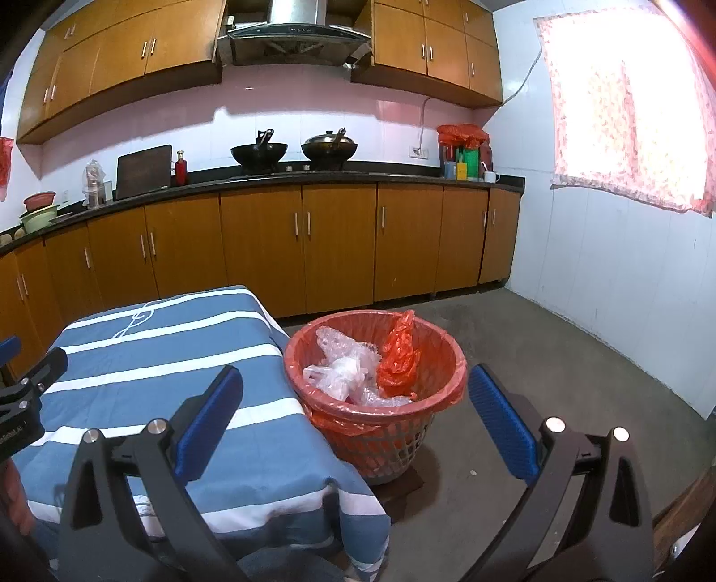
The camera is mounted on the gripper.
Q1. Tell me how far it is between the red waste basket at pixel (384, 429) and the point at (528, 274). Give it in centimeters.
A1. about 186 centimeters

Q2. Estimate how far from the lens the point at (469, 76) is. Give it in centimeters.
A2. about 137 centimeters

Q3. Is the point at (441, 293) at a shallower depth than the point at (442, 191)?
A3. no

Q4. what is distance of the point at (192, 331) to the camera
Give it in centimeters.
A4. about 44 centimeters

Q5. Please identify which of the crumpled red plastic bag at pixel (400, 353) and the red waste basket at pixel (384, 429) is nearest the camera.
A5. the red waste basket

